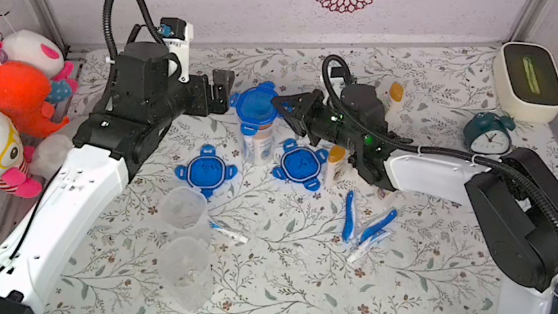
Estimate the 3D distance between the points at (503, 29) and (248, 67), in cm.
67.9
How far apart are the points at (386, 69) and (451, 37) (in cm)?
22.1
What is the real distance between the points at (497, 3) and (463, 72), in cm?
19.0
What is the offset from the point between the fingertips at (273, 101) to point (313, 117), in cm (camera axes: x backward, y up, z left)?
7.9, -2.6, -6.6
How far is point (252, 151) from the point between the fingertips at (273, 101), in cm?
13.2
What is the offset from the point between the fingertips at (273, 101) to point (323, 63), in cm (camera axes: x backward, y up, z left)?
11.3, 6.4, -8.1
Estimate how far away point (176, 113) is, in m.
0.676
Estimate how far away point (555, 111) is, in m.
1.050
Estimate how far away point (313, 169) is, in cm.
100.4
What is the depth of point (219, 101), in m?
0.721
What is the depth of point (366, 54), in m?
1.236
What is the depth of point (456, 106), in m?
1.127
